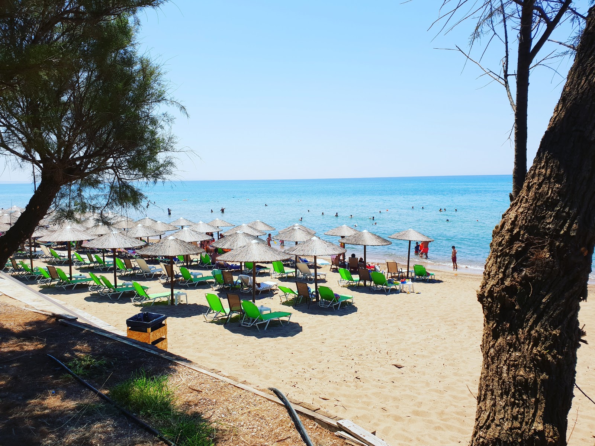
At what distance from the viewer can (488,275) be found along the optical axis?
2.29 meters

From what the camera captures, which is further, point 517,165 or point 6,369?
point 6,369

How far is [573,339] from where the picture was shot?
2.04 m

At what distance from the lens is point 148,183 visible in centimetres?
580

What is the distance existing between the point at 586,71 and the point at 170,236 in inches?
462

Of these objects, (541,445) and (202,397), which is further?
(202,397)

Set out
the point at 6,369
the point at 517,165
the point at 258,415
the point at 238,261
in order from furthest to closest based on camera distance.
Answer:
1. the point at 238,261
2. the point at 6,369
3. the point at 258,415
4. the point at 517,165

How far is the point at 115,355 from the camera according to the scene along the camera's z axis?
5.33m

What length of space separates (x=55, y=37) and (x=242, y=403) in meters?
4.91

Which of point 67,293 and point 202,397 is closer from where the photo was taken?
point 202,397

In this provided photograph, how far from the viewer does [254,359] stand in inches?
272

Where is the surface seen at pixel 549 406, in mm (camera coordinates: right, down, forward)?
(1360, 991, 2043)

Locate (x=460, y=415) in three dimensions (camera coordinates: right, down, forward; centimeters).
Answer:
(220, 259, 509)

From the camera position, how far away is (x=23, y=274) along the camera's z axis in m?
15.0

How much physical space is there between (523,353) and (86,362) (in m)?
4.97

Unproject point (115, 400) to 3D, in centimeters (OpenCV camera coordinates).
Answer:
(-193, 188, 401)

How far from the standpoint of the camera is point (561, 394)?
2045 mm

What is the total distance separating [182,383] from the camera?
459cm

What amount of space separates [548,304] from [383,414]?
3.63 m

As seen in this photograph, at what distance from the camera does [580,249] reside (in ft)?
6.51

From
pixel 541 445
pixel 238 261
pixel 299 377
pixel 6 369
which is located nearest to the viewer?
pixel 541 445

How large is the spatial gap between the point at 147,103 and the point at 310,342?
5.46 m

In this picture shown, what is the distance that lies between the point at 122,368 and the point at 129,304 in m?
6.70
